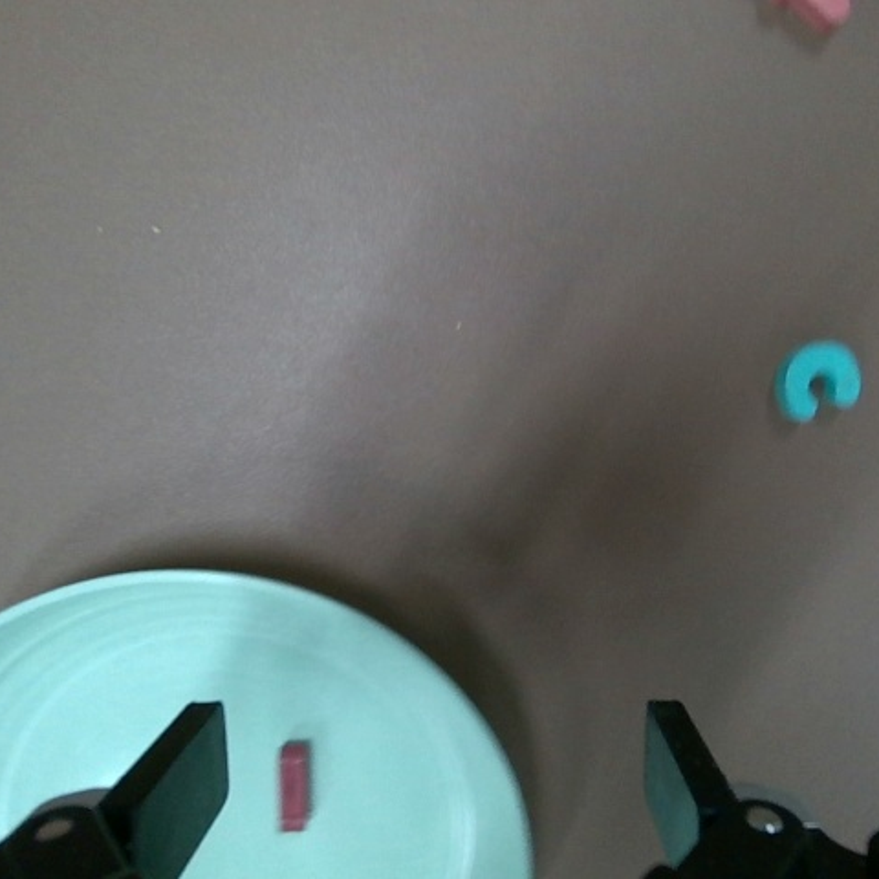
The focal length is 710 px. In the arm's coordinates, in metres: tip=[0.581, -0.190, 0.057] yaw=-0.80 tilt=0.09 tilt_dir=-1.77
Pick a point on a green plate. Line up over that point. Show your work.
Green plate: at (35, 709)
Where the gripper would land: (441, 612)
Gap right in the picture ≈ -0.124 m
Gap up in the picture ≈ -0.023 m
Picture right, in the arm's axes = (cos(yaw), sin(yaw)) = (cos(-0.80), sin(-0.80)) = (0.697, -0.717)
Picture up, in the arm's axes = (-sin(yaw), cos(yaw)) = (0.717, 0.697)
Move = gap right × picture right + gap up × picture up = -0.124 × (0.697, -0.717) + (-0.023) × (0.717, 0.697) = (-0.103, 0.073) m
Target = tip + move = (0.581, -0.190) + (-0.103, 0.073) = (0.478, -0.117) m
Distance to move = √((-0.103)² + 0.073²) = 0.126 m
Lined up to begin with (within 0.02 m)? 0.126 ≥ 0.02, so no
